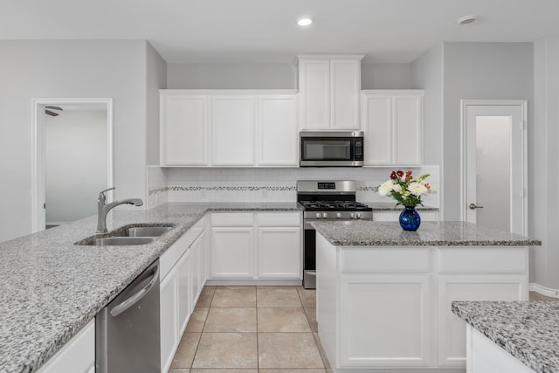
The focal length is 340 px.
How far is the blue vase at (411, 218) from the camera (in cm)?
224.4
